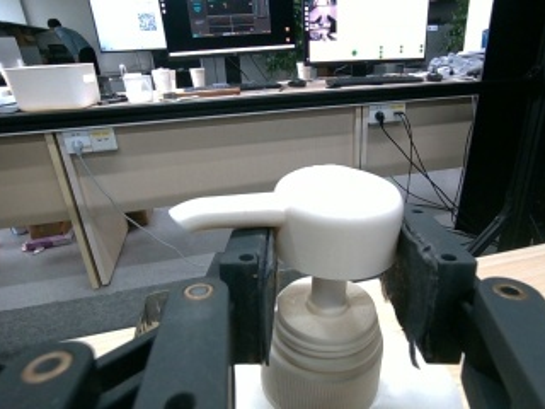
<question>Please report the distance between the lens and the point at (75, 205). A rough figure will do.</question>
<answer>151 cm.</answer>
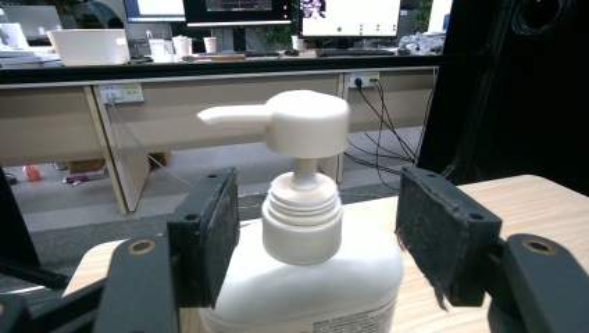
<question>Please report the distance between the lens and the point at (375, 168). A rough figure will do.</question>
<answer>202 cm.</answer>
